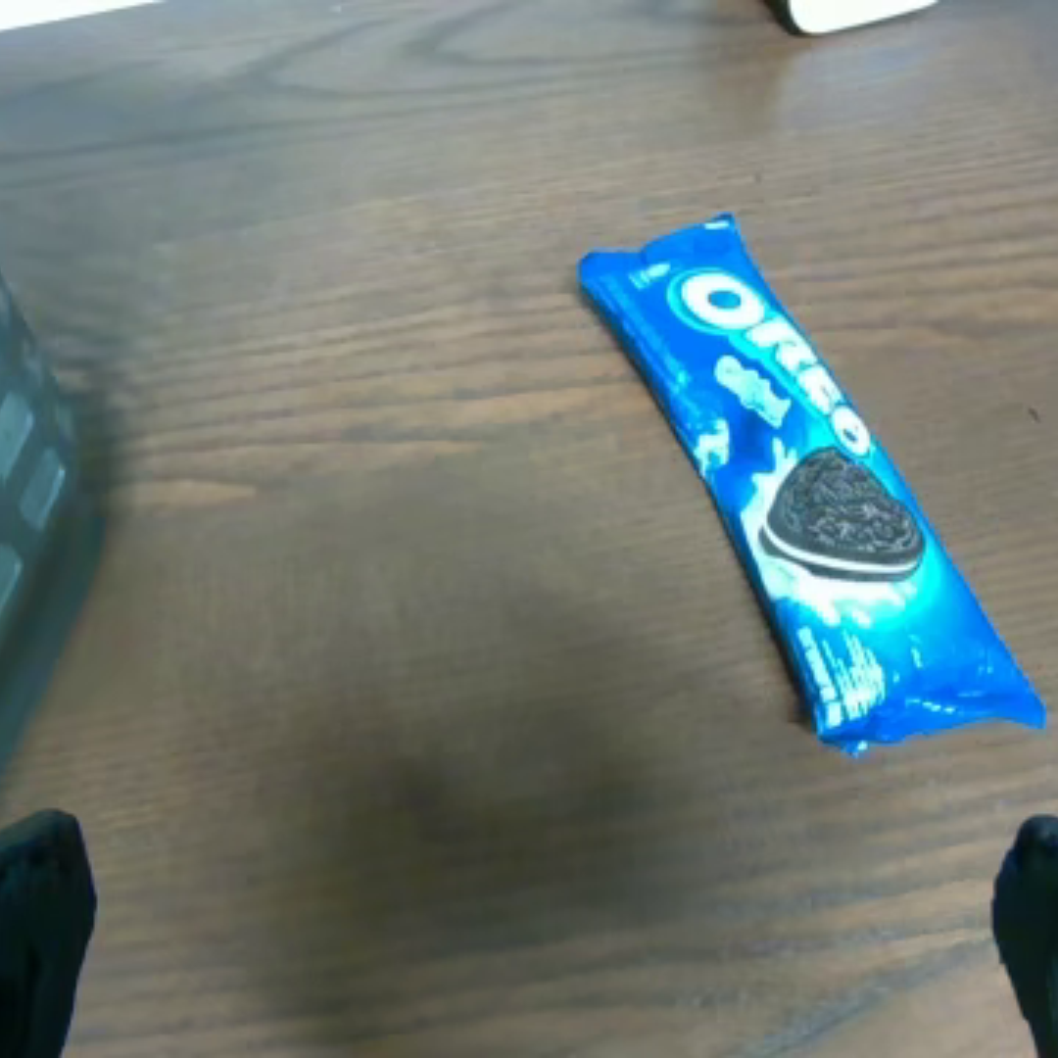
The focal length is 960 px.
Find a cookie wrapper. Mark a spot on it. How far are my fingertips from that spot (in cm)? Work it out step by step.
Where the fingertips would meet: pixel (526, 868), depth ≈ 9.5 cm
Cookie wrapper: pixel (903, 671), depth ≈ 24.1 cm
Forward = object depth - fingertip depth = 24.1 - 9.5 = 14.6 cm
Right of the fingertips ≈ 9.4 cm
Down from the fingertips ≈ 0.2 cm
Distance = √(forward² + right² + down²) = √(14.6² + 9.4² + 0.2²) = 17.4 cm
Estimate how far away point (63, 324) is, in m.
0.368
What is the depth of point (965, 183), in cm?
37.6
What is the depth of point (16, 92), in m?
0.464
